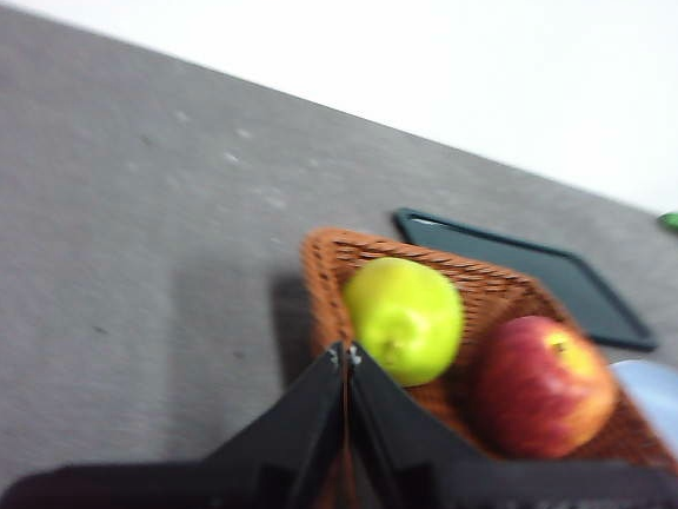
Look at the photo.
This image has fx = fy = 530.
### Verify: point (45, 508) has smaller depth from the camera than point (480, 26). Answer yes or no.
yes

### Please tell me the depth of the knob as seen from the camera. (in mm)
no knob visible

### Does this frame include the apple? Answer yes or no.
yes

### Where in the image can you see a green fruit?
(405, 319)

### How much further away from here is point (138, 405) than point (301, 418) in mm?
~159 mm

